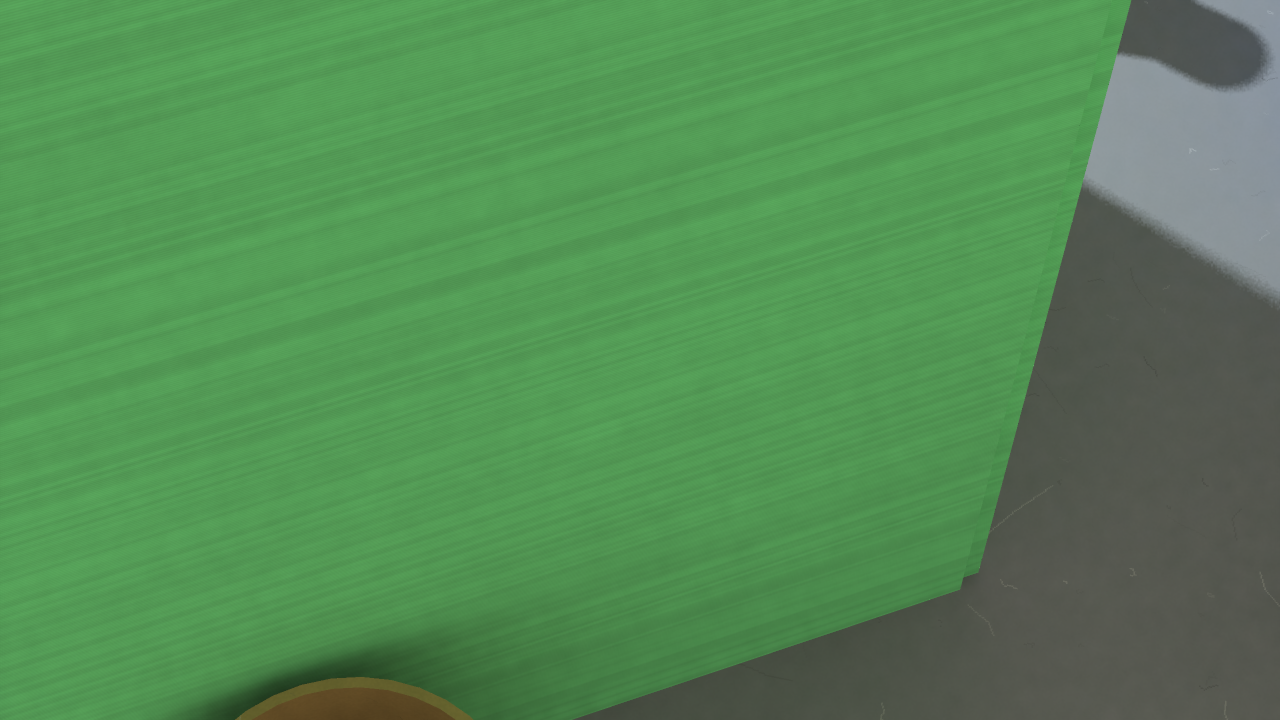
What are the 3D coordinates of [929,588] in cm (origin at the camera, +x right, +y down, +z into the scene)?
(8.8, 7.0, 76.4)

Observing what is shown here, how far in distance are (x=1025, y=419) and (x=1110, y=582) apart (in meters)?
0.063

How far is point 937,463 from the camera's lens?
0.698m

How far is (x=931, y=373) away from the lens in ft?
2.150

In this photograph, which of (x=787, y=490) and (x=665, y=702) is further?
(x=665, y=702)

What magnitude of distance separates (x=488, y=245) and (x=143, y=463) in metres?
0.093

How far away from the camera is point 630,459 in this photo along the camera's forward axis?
2.080 feet

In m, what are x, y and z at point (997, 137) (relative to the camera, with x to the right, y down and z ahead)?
(0.082, -0.051, 0.576)

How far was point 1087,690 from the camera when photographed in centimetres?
75.4

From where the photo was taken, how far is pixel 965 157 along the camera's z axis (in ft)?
1.897

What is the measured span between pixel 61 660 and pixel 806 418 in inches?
7.77

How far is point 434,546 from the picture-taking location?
2.077 feet

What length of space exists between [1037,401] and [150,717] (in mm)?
313

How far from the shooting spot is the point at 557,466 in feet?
2.045

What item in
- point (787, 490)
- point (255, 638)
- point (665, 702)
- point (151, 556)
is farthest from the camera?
point (665, 702)

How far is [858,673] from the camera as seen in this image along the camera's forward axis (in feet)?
2.481

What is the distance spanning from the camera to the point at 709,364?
61.1 centimetres

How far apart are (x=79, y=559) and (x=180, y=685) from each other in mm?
76

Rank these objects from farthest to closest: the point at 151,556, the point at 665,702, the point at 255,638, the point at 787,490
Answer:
the point at 665,702 → the point at 787,490 → the point at 255,638 → the point at 151,556

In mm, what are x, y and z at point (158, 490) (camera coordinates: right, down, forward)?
(-109, 30, 567)

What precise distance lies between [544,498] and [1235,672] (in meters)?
0.247

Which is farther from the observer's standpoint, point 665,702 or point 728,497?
point 665,702
